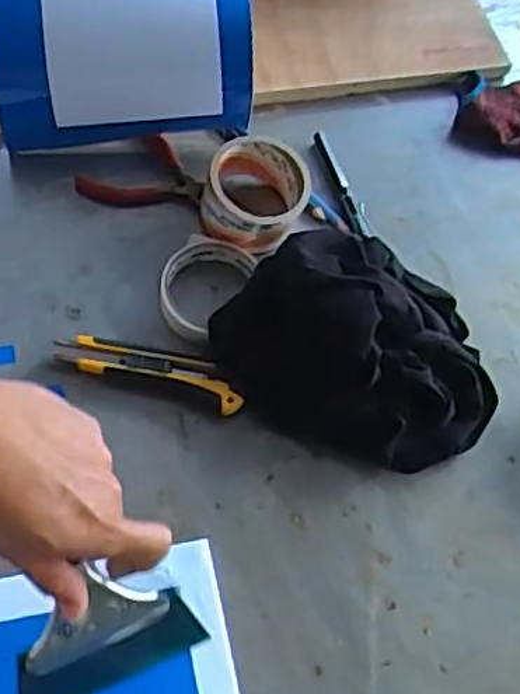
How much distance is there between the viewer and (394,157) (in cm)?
75.7

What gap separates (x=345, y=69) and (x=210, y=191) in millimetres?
223

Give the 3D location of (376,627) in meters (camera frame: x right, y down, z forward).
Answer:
(0.080, 0.193, 0.578)

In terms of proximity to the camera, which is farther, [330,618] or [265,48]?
[265,48]

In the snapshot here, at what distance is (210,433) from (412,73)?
1.383 feet

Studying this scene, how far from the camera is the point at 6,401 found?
41.1 centimetres

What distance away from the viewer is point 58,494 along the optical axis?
414 mm

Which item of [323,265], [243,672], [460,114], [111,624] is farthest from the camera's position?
[460,114]

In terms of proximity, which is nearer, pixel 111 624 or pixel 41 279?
pixel 111 624

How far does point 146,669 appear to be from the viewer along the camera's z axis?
51.2cm

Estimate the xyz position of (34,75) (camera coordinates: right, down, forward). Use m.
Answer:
(-0.207, -0.249, 0.715)

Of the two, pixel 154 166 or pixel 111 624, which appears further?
pixel 154 166

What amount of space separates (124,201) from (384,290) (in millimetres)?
251

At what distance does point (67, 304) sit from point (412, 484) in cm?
30.6

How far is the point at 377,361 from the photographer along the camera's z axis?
591 millimetres

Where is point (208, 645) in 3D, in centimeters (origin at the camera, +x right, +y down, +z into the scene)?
(-3.4, 19.0, 52.6)

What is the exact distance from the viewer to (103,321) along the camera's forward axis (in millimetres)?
655

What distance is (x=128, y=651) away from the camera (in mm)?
495

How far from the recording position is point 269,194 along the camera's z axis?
0.74 meters

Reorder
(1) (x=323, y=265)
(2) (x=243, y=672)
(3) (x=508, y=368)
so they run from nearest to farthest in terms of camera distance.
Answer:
1. (2) (x=243, y=672)
2. (1) (x=323, y=265)
3. (3) (x=508, y=368)

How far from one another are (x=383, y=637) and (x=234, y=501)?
5.40 inches

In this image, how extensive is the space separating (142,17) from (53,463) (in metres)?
0.47

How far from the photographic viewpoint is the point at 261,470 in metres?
0.62
